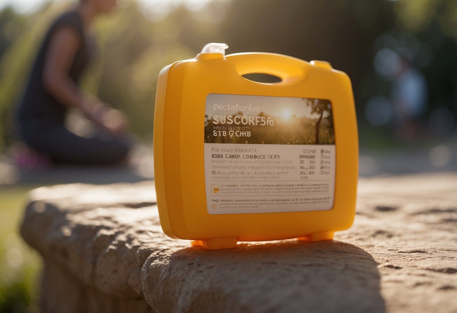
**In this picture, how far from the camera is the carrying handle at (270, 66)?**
About 31.8 in

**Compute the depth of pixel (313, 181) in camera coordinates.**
About 31.6 in

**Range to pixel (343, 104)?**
About 32.2 in

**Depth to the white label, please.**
About 30.8 in

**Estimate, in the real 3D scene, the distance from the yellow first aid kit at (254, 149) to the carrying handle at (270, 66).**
About 4.4 in

